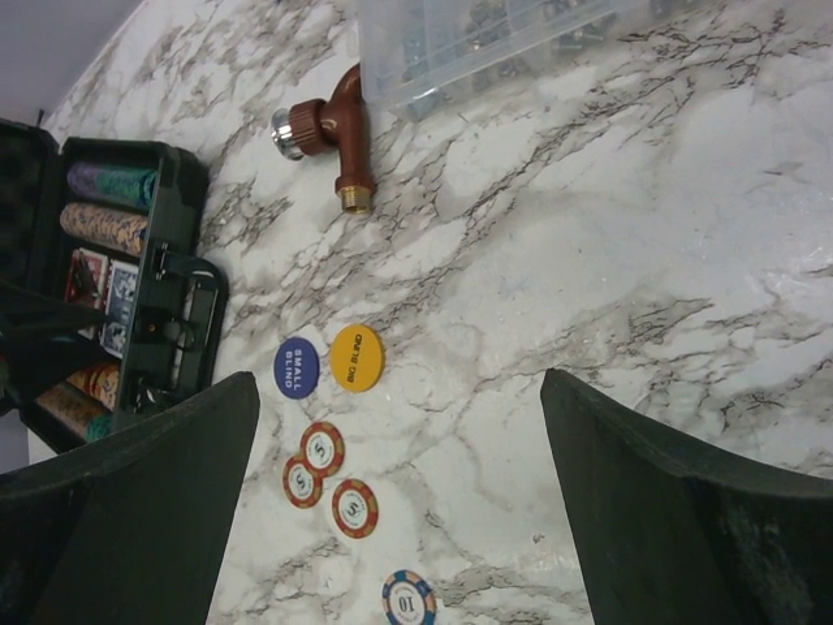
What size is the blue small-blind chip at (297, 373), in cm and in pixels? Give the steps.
Real size: about 4.7 cm
Edges: (297, 337), (297, 399)
Size in pixels = 399 - 337 = 62 px
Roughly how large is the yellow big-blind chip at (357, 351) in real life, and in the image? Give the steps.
Real size: about 4.7 cm
Edges: (357, 324), (357, 392)
Size in pixels = 392 - 324 = 68 px
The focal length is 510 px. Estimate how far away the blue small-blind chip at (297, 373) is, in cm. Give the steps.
Distance from the camera = focal length * real size / size in pixels = 510 * 4.7 / 62 = 38.7 cm
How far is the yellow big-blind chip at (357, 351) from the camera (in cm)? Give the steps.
Distance from the camera = focal length * real size / size in pixels = 510 * 4.7 / 68 = 35.2 cm
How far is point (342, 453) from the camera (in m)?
0.364
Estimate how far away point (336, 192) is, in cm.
35.4
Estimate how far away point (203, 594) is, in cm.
11.0
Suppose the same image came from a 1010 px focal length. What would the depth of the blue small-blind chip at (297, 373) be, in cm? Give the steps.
Distance from the camera = focal length * real size / size in pixels = 1010 * 4.7 / 62 = 76.6 cm
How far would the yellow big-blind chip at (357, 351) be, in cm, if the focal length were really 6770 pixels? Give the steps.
Distance from the camera = focal length * real size / size in pixels = 6770 * 4.7 / 68 = 467.9 cm
